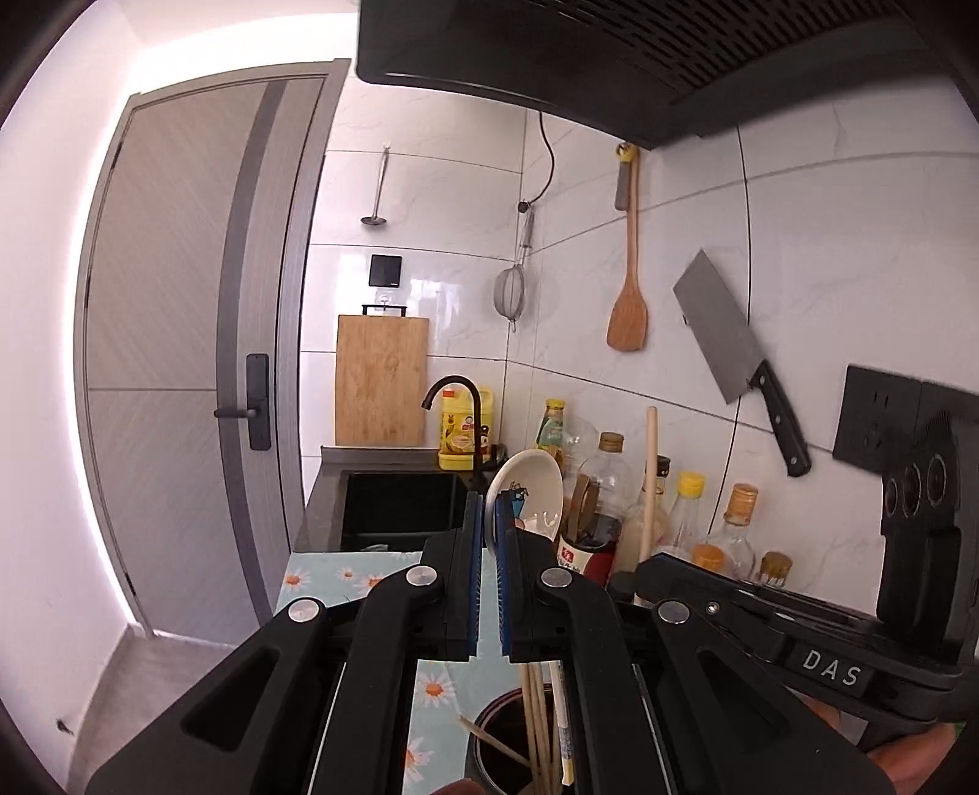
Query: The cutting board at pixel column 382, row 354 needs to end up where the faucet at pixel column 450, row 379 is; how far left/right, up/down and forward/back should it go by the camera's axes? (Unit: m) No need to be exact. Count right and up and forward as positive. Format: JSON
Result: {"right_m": 0.20, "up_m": -0.08, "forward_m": -0.10}
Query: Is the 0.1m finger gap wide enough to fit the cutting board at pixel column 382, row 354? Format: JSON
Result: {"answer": false}
